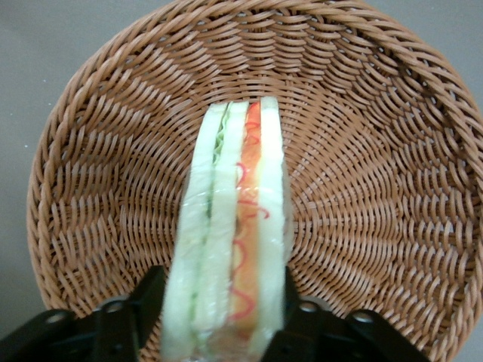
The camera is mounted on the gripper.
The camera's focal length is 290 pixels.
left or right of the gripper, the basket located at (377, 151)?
right
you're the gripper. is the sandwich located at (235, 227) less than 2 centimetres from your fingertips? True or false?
false
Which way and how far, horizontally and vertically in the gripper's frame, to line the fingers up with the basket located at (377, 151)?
It's 11.0 centimetres right and 6.8 centimetres up.
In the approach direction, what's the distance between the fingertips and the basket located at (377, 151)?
5.9 centimetres more.
